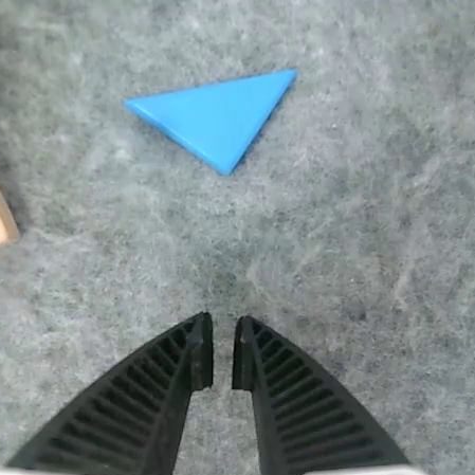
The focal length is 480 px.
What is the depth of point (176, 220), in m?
0.140
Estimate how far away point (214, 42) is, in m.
0.139
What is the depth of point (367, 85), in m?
0.144
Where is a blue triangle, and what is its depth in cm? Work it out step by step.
Pixel: (217, 119)
Opposite edges: (209, 84), (226, 174)
Apparent span = sqrt((226 - 209)**2 + (174 - 84)**2) = 92 px
Actual span ~ 2.5 cm
Distance = focal length * actual span / apparent span = 480 * 2.5 / 92 = 13.0 cm
